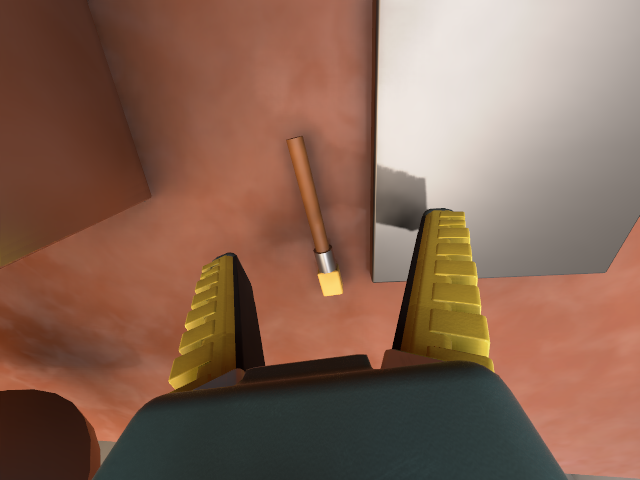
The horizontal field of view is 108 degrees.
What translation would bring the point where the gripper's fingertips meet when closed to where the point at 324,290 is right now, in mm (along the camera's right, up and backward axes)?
(-2, -31, -39)

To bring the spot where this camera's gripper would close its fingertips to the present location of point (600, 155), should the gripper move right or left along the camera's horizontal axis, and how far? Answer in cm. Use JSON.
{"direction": "right", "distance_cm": 14.6}

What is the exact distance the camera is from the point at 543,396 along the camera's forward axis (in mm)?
255

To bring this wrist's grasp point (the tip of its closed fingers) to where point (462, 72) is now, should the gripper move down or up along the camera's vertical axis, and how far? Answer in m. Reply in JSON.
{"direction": "up", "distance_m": 0.088}

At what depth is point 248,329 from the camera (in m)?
0.094

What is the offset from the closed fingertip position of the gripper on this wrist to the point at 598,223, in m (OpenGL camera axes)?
(0.167, 0.018, -0.004)

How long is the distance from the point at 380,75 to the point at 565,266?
0.176m

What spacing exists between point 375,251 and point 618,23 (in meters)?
0.149

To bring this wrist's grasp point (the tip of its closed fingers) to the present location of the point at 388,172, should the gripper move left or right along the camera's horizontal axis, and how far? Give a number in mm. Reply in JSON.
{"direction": "right", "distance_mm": 35}

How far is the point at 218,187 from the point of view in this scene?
0.522ft

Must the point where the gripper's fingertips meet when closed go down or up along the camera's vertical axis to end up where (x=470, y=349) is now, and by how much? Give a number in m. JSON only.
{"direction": "down", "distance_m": 0.020}

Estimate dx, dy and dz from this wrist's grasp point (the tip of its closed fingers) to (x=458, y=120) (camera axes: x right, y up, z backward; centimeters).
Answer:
(6.7, 7.0, 1.9)

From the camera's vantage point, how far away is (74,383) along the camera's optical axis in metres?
0.287

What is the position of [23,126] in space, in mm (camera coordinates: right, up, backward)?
(-119, 45, -94)

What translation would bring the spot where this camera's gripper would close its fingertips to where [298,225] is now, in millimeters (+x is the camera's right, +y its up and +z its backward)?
(-21, 18, -30)

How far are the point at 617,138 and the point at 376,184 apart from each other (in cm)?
12.4

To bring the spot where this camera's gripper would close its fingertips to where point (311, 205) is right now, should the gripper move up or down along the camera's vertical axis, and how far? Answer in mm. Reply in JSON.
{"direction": "up", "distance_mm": 29}

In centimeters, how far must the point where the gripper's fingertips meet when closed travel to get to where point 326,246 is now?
2.3

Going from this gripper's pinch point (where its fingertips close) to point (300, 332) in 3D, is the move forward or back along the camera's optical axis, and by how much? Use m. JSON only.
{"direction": "forward", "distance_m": 0.084}

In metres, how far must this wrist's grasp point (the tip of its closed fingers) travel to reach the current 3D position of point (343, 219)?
0.036
